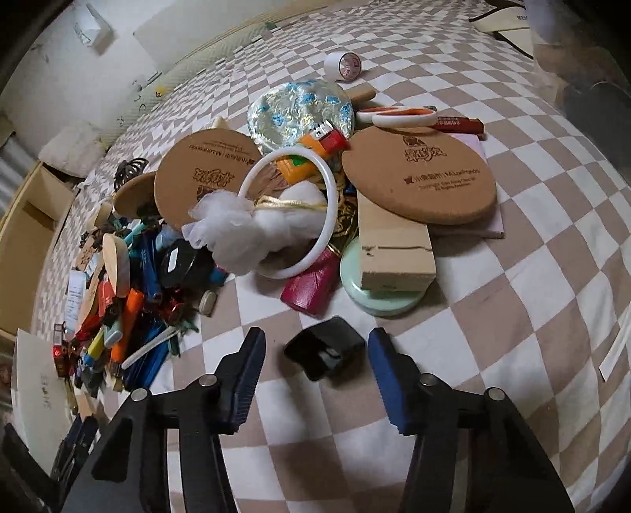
nearer of point <294, 273> and the black case at <325, 353>: The black case at <325, 353>.
straight-line distance point <414, 349> to the black case at <325, 353>: 2in.
point <253, 415> depth: 5in.
depth to point <414, 349>: 4in.
less depth (point <208, 321> vs point <372, 275>): Point <372, 275>.
point <195, 158> distance from lens: 6in.
point <208, 321>–point <253, 415> distance: 3in.
direct distance point <195, 158>–point <372, 275>: 6in.
